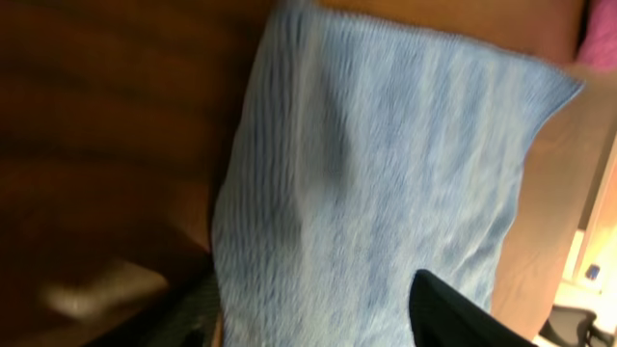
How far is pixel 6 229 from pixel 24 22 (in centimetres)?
4.0

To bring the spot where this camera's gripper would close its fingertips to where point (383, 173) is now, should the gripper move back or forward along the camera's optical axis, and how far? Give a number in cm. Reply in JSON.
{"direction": "forward", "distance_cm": 4.7}

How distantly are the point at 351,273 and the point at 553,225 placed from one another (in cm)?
56.2

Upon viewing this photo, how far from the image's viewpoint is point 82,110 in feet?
0.215

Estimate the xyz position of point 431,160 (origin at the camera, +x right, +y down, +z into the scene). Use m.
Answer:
(0.065, -0.008, 0.169)

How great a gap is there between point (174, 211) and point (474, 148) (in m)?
0.192

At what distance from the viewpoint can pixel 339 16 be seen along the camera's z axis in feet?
0.338

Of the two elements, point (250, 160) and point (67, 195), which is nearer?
point (67, 195)

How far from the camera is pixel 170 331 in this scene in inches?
2.63

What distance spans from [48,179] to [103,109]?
0.060ft

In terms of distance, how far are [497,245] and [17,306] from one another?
321mm

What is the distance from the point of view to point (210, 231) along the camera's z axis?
9.3cm

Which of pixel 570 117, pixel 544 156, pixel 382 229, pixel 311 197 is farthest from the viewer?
pixel 570 117

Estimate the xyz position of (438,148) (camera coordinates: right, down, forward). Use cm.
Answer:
(7.0, -1.4, 17.2)

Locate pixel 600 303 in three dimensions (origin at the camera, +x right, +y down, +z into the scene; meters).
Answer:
(2.643, 1.178, 2.840)

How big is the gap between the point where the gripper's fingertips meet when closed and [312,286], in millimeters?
32

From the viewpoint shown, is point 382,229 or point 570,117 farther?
point 570,117

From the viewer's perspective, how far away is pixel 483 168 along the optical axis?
0.226 meters

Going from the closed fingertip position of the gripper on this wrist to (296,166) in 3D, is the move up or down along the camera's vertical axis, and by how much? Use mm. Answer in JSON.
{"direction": "up", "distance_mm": 36}

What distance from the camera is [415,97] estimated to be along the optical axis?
0.476ft

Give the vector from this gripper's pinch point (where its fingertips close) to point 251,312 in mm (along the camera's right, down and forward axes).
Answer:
(-20, 14, 12)

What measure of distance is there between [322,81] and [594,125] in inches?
27.91

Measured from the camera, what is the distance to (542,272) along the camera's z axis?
0.577 metres

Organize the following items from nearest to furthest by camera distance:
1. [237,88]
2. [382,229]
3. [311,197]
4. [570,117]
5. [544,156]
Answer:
[237,88] → [311,197] → [382,229] → [544,156] → [570,117]

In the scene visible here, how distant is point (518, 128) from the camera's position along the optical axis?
254 mm

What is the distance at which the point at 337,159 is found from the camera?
0.395 ft

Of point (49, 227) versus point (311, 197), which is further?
point (311, 197)
